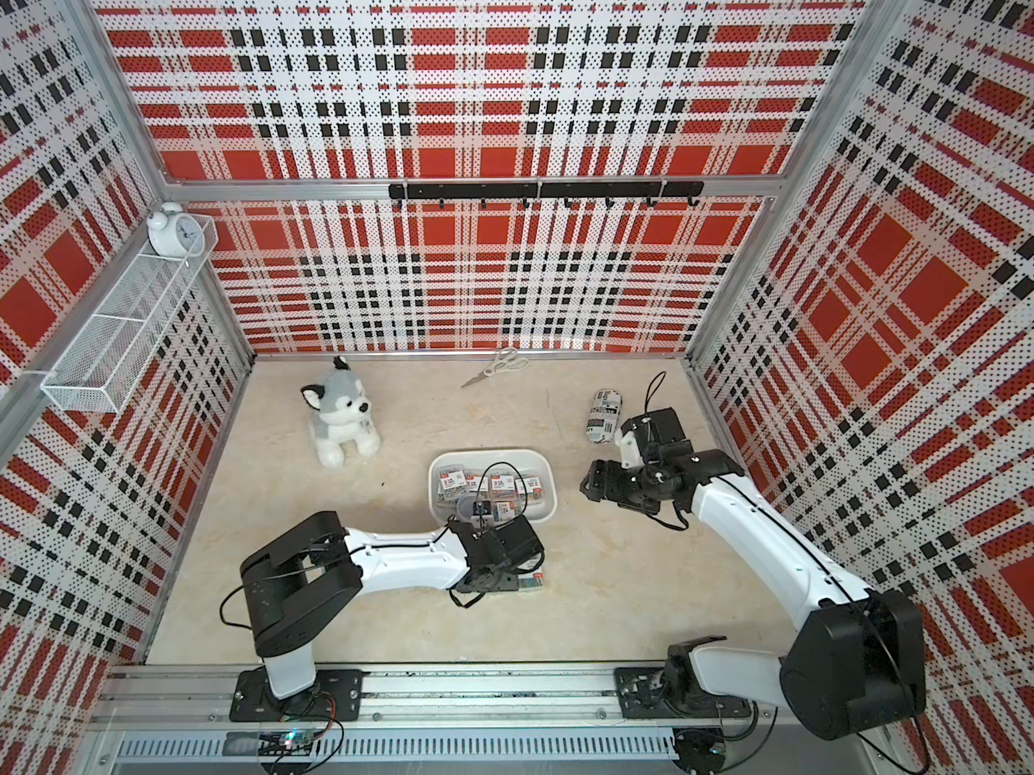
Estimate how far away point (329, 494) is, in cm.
99.2
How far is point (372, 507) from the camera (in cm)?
96.9
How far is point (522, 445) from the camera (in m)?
1.065
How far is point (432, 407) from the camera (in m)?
1.135
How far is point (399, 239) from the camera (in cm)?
103.2
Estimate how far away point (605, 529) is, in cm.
93.8
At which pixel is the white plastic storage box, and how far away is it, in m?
(517, 484), 0.969 m
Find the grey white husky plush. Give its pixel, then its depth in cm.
(340, 419), 91.7 cm
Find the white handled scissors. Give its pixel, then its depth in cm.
(506, 358), 122.6 cm
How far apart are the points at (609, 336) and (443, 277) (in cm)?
47.5
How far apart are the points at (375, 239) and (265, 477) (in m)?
0.567
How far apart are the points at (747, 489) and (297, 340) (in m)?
1.061
